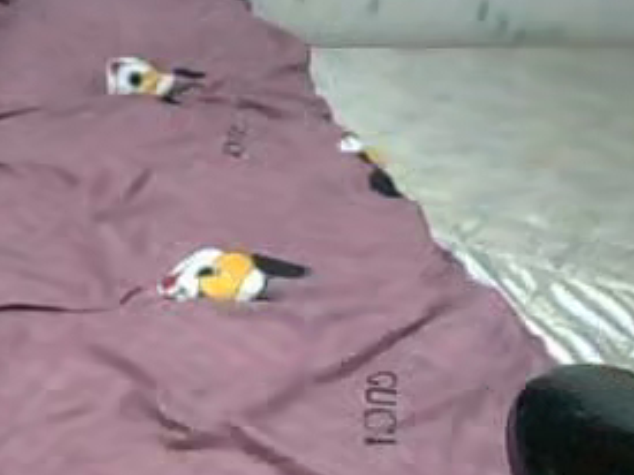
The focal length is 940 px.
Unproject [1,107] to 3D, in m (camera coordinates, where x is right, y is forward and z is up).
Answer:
(-0.360, 1.052, 0.151)

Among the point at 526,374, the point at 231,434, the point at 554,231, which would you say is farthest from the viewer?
the point at 554,231

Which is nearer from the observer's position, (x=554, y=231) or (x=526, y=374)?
(x=526, y=374)

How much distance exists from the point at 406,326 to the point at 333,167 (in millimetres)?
296

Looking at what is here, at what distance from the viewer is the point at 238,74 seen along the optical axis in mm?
1237

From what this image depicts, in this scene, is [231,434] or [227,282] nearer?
[231,434]

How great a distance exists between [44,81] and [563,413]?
109.2 cm

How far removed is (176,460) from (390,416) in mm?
160

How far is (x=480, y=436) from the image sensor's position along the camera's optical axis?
2.138ft

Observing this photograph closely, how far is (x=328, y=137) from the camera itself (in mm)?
1079

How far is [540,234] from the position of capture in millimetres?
1005

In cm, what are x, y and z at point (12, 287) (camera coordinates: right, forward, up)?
(-25.4, 75.7, -3.9)

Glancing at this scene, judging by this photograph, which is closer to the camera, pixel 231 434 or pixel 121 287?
pixel 231 434

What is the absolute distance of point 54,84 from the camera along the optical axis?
1114mm

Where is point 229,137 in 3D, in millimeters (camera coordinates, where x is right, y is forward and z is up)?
(-101, 1074, 112)

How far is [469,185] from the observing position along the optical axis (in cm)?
110.4

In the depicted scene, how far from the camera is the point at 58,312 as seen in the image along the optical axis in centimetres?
73.6

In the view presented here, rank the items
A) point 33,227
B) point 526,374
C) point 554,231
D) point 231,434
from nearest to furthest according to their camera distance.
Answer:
point 231,434 < point 526,374 < point 33,227 < point 554,231

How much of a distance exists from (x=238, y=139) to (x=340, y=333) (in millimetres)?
393

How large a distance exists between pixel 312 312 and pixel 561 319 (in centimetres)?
23.2

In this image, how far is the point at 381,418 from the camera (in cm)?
65.5

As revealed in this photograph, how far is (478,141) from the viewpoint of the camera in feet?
4.037

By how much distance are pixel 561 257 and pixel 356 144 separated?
243 mm
